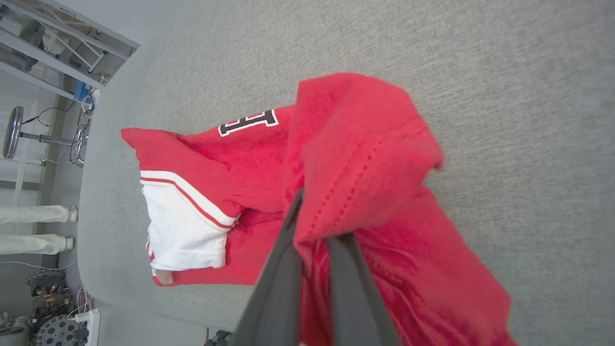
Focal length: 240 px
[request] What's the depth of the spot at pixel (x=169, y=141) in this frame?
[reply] 0.238m
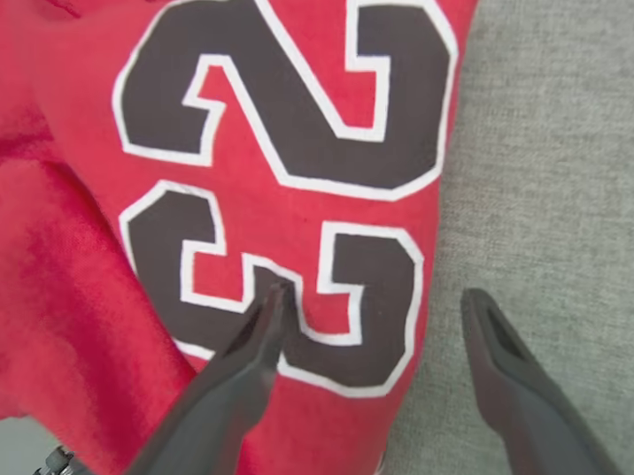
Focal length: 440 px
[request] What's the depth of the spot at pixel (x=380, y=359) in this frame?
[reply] 0.103m
